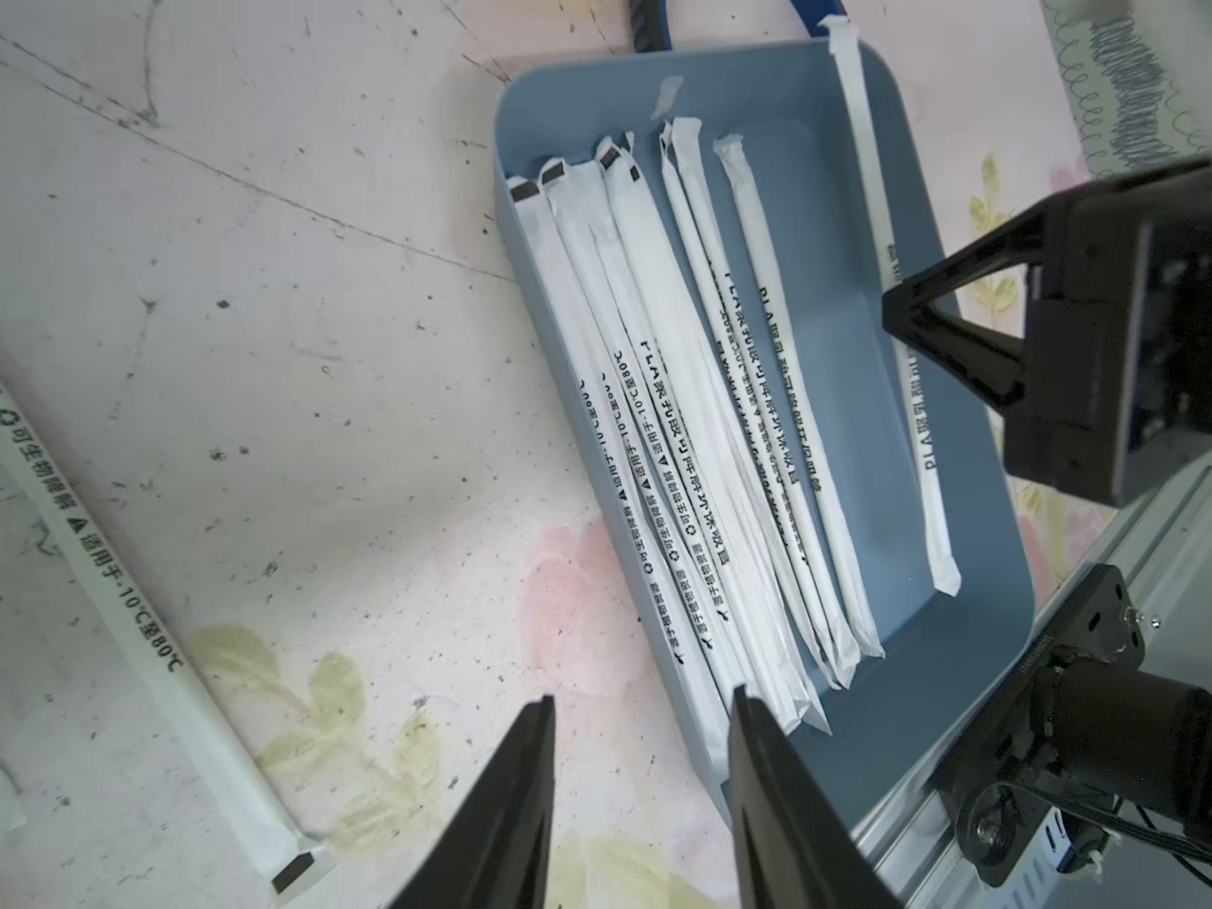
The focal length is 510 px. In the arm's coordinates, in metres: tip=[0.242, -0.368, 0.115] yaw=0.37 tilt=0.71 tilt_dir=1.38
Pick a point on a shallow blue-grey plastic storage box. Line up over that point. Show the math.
Shallow blue-grey plastic storage box: pixel (767, 92)
Where the gripper would land: (531, 623)
Offset right in the picture ~ 0.088 m
Offset up in the picture ~ 0.202 m
Picture right, in the arm's axes = (cos(yaw), sin(yaw)) = (cos(0.37), sin(0.37)) = (0.932, 0.362)
Picture up, in the arm's axes = (-sin(yaw), cos(yaw)) = (-0.362, 0.932)
Move = offset right * picture right + offset up * picture up = 0.088 * (0.932, 0.362) + 0.202 * (-0.362, 0.932) = (0.009, 0.220) m
Goal = tip + move = (0.242, -0.368) + (0.009, 0.220) = (0.251, -0.148) m
Distance to move = sqrt(0.009**2 + 0.220**2) = 0.220 m
Lined up before moving (within 0.02 m)? 0.220 >= 0.02, so no
